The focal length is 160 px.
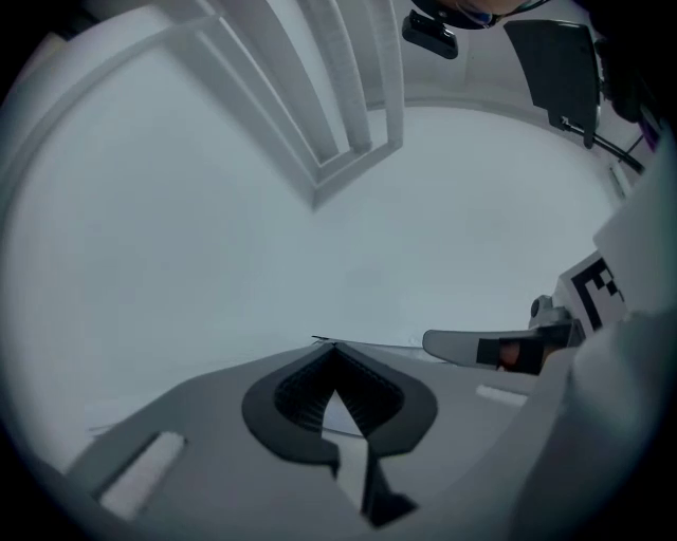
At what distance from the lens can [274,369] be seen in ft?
0.23

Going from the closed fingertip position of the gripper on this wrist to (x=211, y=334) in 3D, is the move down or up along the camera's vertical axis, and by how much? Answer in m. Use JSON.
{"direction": "down", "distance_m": 0.107}

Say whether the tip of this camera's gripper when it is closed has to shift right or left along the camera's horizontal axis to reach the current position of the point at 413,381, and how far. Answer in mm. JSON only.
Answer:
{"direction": "right", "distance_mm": 26}

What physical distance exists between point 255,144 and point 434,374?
66.8 cm

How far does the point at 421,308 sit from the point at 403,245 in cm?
27.1

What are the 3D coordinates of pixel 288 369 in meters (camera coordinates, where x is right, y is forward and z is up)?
(-0.024, 0.073, -0.052)

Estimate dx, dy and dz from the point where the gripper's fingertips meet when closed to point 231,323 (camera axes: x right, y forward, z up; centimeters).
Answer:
(-28.9, 26.6, -9.7)

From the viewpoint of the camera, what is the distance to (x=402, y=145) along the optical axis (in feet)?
2.56

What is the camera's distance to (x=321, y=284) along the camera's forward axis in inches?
28.83

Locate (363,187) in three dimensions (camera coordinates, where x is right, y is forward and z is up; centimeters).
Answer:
(14.8, 78.8, 42.9)

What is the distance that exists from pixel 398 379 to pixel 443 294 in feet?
2.09

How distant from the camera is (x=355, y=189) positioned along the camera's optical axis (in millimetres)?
800

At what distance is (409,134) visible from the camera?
0.79 metres

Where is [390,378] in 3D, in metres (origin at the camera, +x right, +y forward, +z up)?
(0.026, 0.063, -0.051)

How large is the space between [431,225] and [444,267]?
0.652 ft

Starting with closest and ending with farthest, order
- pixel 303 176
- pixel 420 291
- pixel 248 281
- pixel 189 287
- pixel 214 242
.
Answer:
pixel 189 287 < pixel 214 242 < pixel 248 281 < pixel 420 291 < pixel 303 176

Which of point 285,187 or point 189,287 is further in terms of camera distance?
point 285,187

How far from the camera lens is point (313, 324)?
697mm

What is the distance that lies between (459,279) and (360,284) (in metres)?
0.41

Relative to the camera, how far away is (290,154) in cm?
62.7

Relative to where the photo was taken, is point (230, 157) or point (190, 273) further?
point (230, 157)

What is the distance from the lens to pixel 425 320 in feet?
1.82

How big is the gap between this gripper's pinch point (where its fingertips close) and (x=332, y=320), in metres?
0.59

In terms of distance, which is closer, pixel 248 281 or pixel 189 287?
pixel 189 287

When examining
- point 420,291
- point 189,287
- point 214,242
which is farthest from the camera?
point 420,291

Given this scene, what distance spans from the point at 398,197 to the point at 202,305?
860mm

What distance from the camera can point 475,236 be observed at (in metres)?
0.56
